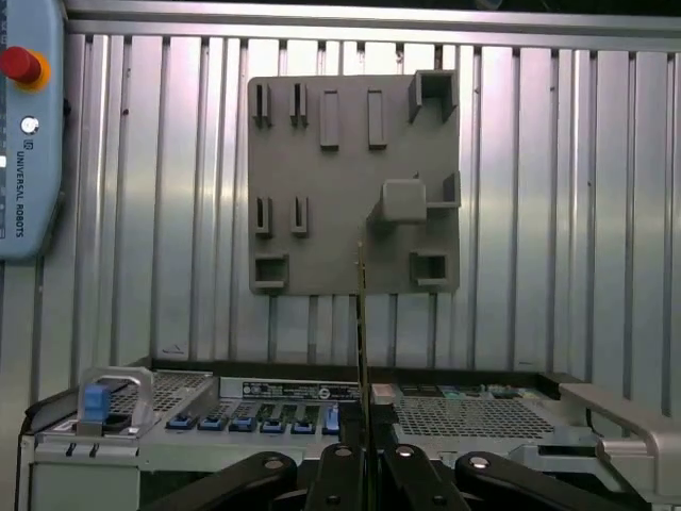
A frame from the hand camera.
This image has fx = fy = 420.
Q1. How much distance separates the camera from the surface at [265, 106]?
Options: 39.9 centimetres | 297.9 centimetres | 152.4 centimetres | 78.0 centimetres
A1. 39.9 centimetres

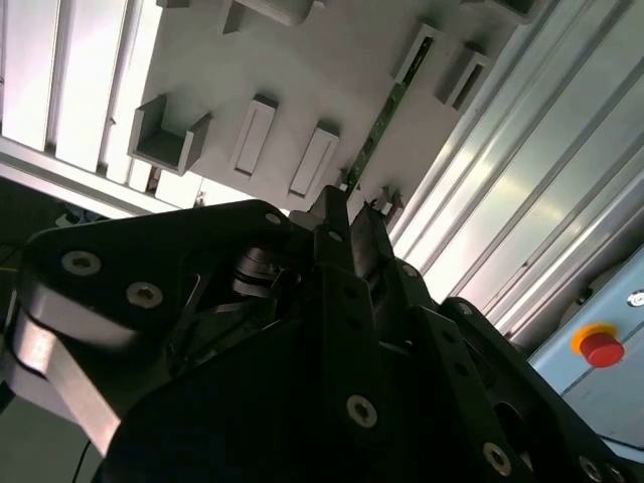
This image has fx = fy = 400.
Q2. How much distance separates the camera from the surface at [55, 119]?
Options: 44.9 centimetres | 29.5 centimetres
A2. 29.5 centimetres

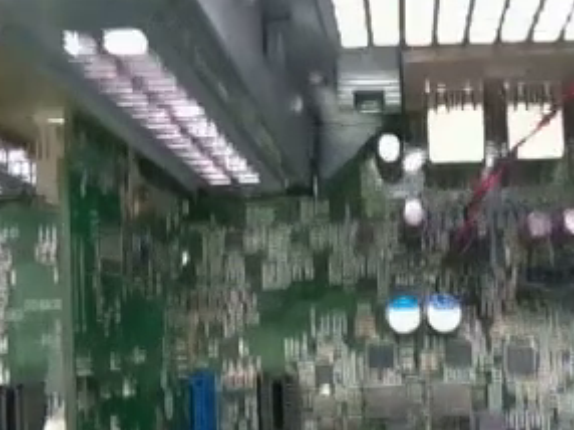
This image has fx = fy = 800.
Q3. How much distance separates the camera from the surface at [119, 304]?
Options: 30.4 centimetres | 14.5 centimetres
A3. 14.5 centimetres

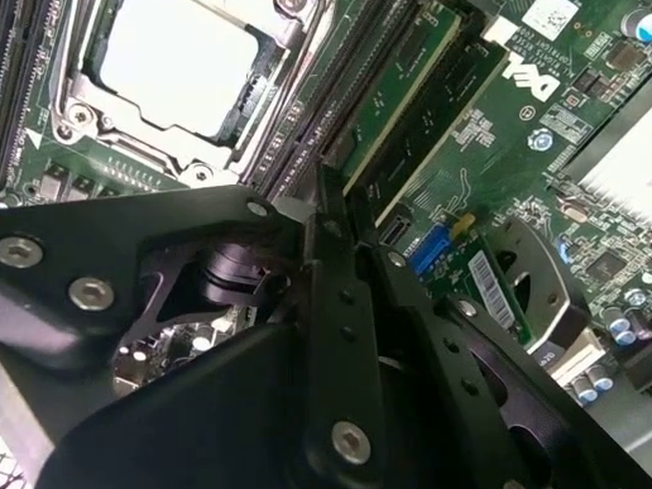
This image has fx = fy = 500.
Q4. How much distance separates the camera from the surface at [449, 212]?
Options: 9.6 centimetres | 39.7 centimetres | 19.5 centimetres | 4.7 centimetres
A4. 19.5 centimetres

